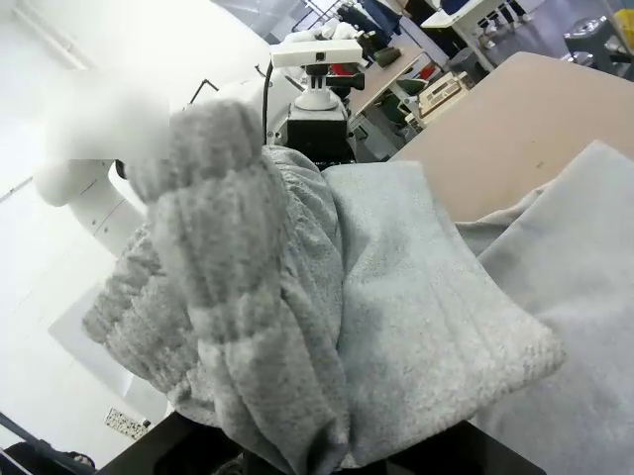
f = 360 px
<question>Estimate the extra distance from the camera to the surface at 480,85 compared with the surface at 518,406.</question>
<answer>40.7 centimetres</answer>
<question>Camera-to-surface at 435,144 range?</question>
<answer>62.8 centimetres</answer>
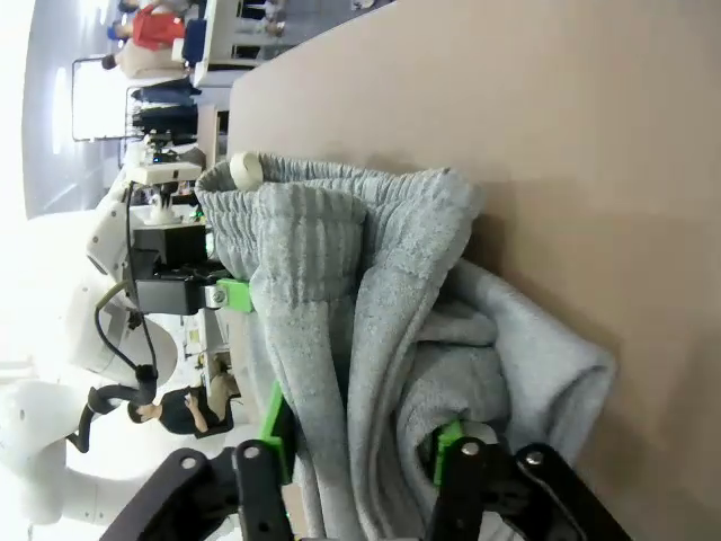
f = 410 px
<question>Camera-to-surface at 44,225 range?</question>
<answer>309.7 centimetres</answer>
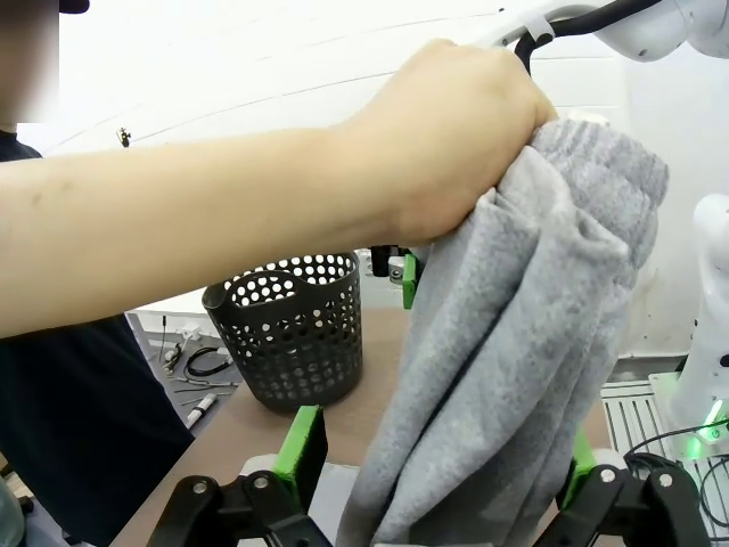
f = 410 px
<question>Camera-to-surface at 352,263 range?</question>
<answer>61.3 centimetres</answer>
